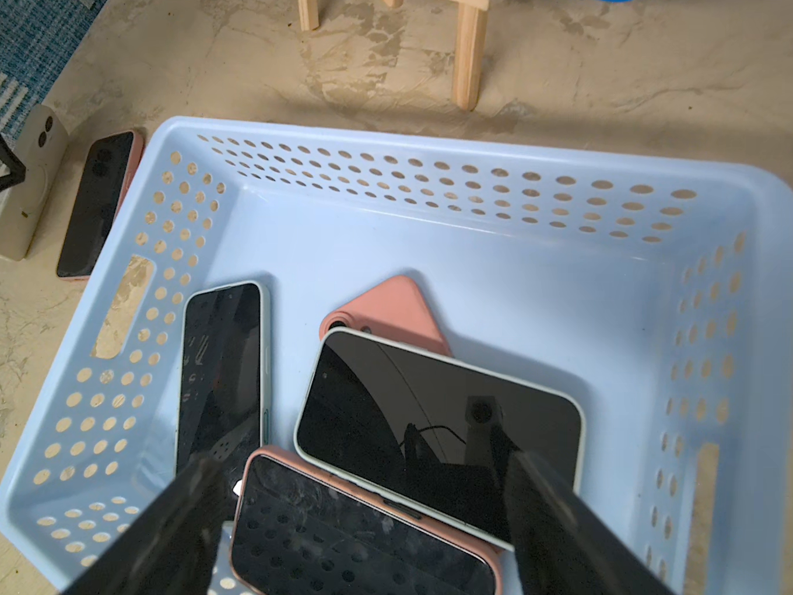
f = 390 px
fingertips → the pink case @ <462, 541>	146 millimeters.
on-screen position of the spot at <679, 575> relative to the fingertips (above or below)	Below.
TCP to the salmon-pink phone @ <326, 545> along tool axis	67 millimeters.
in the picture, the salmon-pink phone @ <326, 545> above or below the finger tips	Below.
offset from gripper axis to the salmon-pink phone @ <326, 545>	Left by 23 millimeters; down by 148 millimeters.
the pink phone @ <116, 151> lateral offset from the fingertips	Left by 267 millimeters.
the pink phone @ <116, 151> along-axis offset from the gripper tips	354 millimeters.
